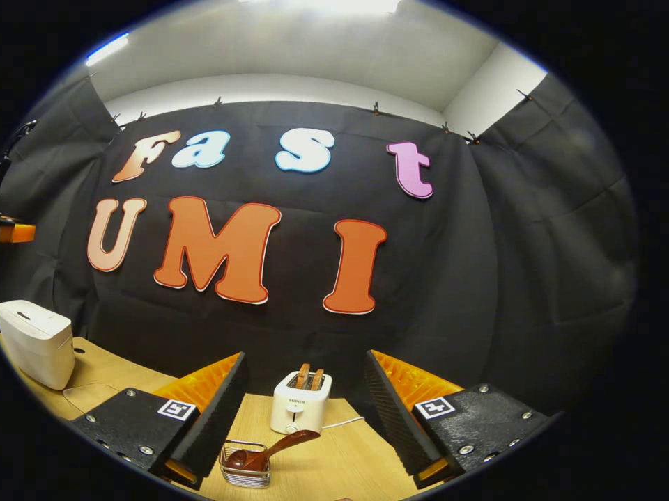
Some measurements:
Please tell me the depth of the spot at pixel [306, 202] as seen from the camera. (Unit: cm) 65.5 centimeters.
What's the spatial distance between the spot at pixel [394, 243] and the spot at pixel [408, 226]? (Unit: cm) 8.9 centimeters.
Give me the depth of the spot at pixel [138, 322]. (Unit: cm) 46.0 centimeters.
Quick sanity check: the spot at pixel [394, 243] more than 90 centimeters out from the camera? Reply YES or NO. NO.
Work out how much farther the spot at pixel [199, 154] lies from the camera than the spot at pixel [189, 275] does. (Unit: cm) 9.4 centimeters.
